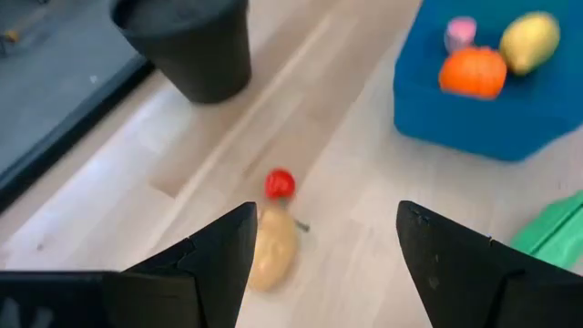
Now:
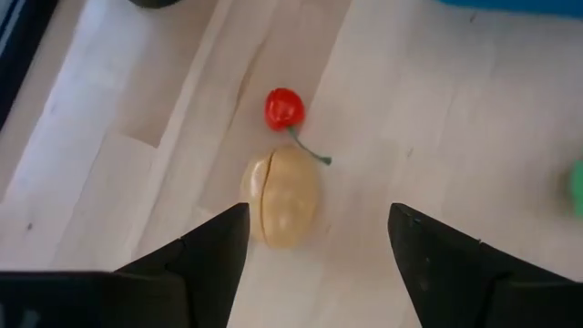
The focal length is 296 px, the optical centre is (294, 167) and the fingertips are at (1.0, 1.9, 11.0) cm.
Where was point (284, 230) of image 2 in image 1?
[262, 274]
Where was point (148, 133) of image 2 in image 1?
[171, 187]
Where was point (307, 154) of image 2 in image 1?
[292, 220]
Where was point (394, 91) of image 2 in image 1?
[364, 187]
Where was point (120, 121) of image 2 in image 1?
[151, 176]
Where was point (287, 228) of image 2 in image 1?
[265, 272]
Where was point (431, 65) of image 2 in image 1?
[392, 174]
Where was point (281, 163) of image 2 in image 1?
[272, 216]
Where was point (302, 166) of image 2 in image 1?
[286, 224]
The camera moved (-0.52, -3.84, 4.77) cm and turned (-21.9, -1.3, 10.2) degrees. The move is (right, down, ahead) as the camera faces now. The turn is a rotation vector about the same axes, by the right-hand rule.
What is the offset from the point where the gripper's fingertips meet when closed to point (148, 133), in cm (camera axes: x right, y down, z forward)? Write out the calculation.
Same point in image 1: (171, 187)
Lens distortion: small
With the camera's turn undone = (171, 187) rotated by (21.9, 1.3, -10.2) degrees = (170, 94)
Parallax in y = 94 - 133 = -39 px
Pixels from centre = 94 - 167 = -73 px
Depth = (focal length * move down - pixels from centre * move ahead) / parallax = (296 * (-3.84) - (-73) * 4.77) / (-39) = (-1136.64 - (-348.21)) / (-39) = -788.43 / (-39) = 20.2 cm
Right of the camera = (x - centre x) * depth / focal length = (148 - 294) * 20.2 / 296 = -10.0 cm
Down from the camera = (y - centre y) * depth / focal length = (133 - 167) * 20.2 / 296 = -2.3 cm
From the fingertips = (right, down, depth) - fingertips = (-10.0, -2.3, 20.2) - (1.0, 1.9, 11.0) = (-11.0, -4.2, 9.2) cm
Between the fingers? no
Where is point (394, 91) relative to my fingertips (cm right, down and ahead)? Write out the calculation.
Same point in image 1: (364, 187)
Lens distortion: small
With the camera's turn undone = (364, 187) rotated by (21.9, 1.3, -10.2) degrees = (367, 56)
Parallax in y = 56 - 91 = -35 px
Pixels from centre = 56 - 167 = -111 px
Depth = (focal length * move down - pixels from centre * move ahead) / parallax = (296 * (-3.84) - (-111) * 4.77) / (-35) = (-1136.64 - (-529.47)) / (-35) = -607.17 / (-35) = 17.3 cm
Right of the camera = (x - centre x) * depth / focal length = (394 - 294) * 17.3 / 296 = 5.8 cm
Down from the camera = (y - centre y) * depth / focal length = (91 - 167) * 17.3 / 296 = -4.4 cm
From the fingertips = (right, down, depth) - fingertips = (5.8, -4.4, 17.3) - (1.0, 1.9, 11.0) = (4.8, -6.3, 6.3) cm
Between the fingers? no
